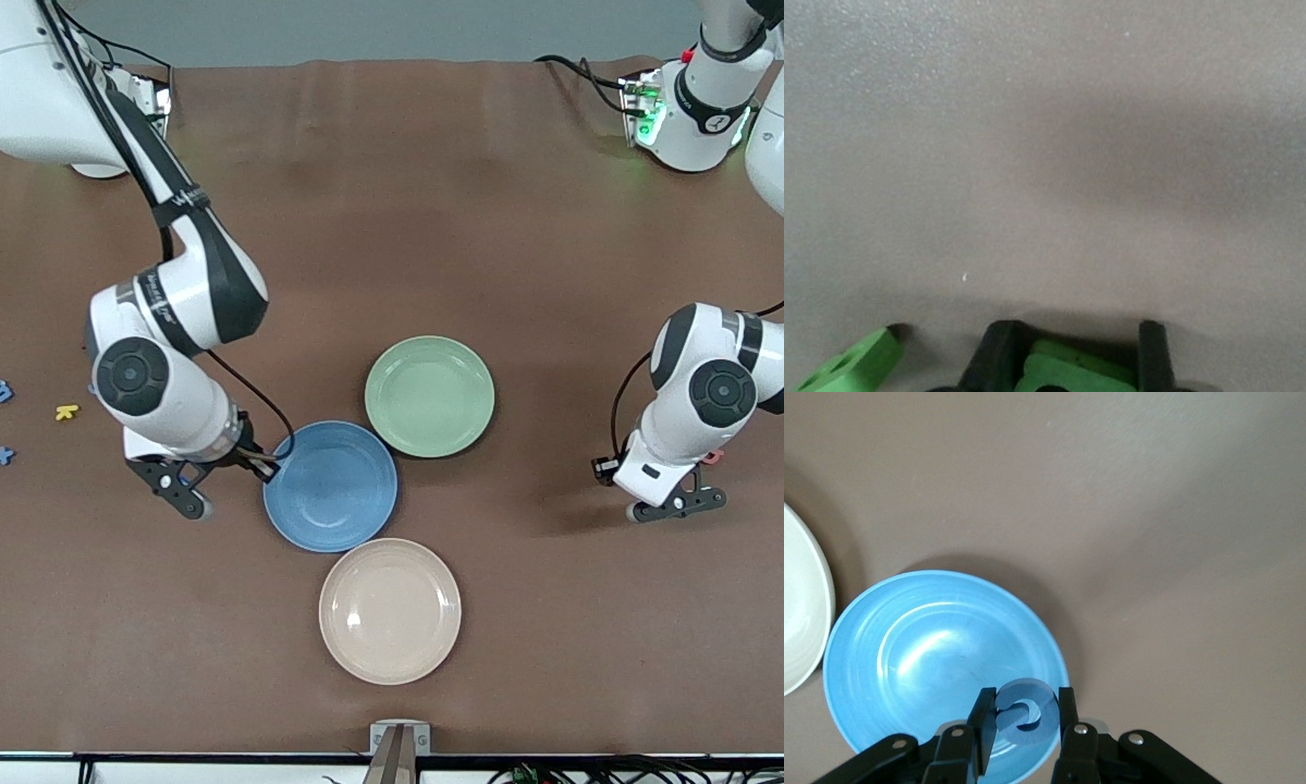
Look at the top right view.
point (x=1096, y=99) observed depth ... 147 millimeters
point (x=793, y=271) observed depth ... 165 millimeters
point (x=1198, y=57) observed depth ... 143 millimeters
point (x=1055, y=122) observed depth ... 150 millimeters
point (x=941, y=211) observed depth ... 157 millimeters
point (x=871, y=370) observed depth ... 150 millimeters
